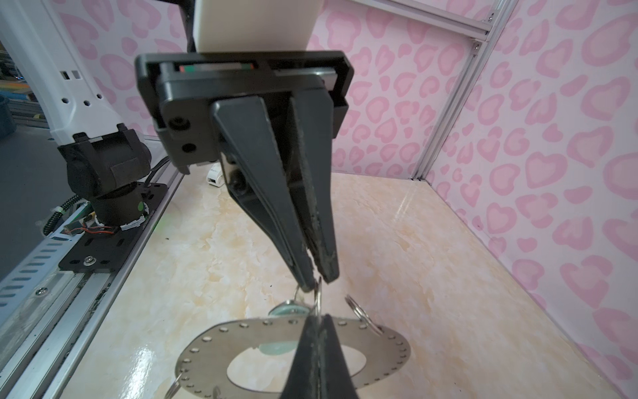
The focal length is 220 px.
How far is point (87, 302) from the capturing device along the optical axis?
283 mm

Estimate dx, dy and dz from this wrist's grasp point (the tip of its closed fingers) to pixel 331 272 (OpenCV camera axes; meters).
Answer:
(0.006, -0.020, 0.006)

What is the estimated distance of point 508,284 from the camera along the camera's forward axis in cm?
45.6

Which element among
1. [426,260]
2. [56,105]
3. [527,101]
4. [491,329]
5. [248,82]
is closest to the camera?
[248,82]

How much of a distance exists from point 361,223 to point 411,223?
13.8 cm

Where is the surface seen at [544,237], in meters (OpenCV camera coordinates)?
(0.464, 0.071, 0.454)

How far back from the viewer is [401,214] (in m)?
0.57

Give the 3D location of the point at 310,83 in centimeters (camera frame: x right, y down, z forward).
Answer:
(-0.3, -5.1, 10.5)

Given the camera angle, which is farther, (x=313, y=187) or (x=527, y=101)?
(x=527, y=101)

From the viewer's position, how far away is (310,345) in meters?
0.07

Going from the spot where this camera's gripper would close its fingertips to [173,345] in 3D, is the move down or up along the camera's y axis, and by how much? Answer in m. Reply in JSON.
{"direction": "down", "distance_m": 0.112}

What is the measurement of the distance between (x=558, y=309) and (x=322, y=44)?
2.404ft

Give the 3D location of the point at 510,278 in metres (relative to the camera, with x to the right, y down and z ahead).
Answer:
(0.410, 0.154, 0.471)

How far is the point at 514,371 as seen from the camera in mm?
323

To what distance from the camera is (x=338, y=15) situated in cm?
53.3

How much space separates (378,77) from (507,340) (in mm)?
607

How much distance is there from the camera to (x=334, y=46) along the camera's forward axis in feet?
1.86

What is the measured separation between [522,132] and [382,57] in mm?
371

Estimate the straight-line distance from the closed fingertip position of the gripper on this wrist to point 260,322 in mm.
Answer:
26

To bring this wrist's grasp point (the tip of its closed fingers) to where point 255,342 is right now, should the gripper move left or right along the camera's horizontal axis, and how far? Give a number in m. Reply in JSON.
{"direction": "left", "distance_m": 0.031}

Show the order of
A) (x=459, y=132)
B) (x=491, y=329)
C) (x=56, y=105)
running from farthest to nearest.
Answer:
(x=459, y=132), (x=491, y=329), (x=56, y=105)

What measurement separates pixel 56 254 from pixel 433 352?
1.803 feet

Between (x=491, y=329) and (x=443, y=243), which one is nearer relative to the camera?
(x=491, y=329)

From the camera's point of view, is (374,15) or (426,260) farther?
(374,15)

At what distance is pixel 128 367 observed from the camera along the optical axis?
245 mm

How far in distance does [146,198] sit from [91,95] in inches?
7.32

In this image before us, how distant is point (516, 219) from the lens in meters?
0.51
